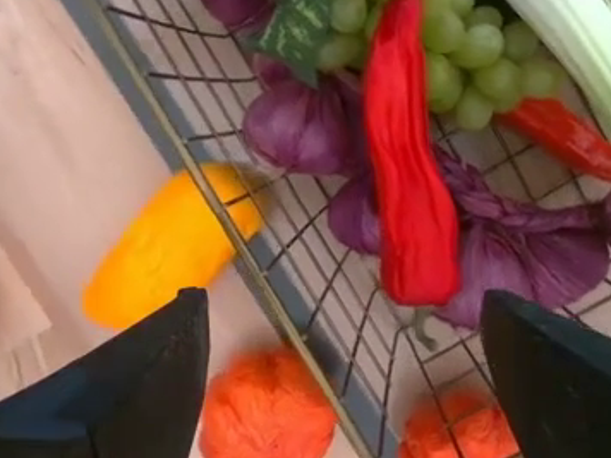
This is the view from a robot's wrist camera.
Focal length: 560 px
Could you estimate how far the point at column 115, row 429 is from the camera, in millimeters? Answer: 63 millimeters
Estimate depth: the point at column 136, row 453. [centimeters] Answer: 6.9 centimeters
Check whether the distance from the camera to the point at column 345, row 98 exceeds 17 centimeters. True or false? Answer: true
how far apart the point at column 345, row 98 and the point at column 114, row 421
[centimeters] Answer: 21.0 centimeters
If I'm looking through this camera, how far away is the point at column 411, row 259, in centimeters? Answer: 22.5 centimeters
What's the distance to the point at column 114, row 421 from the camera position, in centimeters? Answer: 6.2 centimeters
